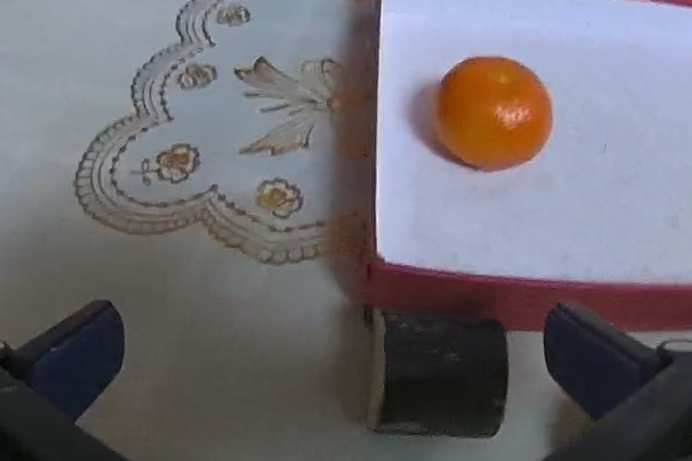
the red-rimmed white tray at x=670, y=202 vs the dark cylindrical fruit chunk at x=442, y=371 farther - The red-rimmed white tray
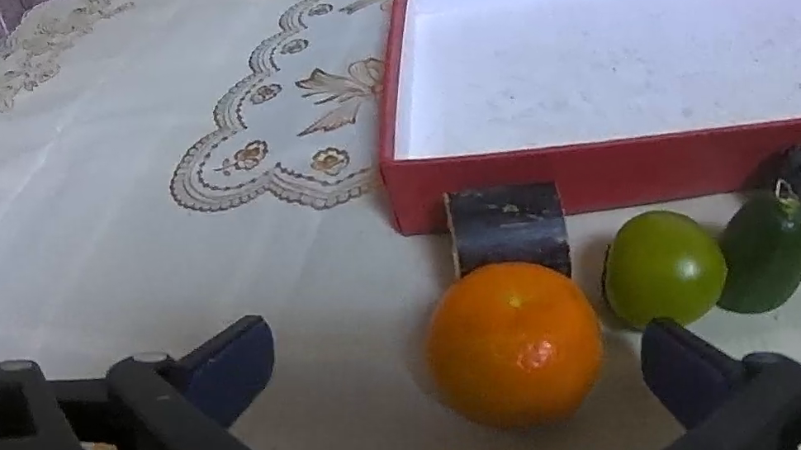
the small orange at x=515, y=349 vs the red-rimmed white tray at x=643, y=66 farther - The red-rimmed white tray
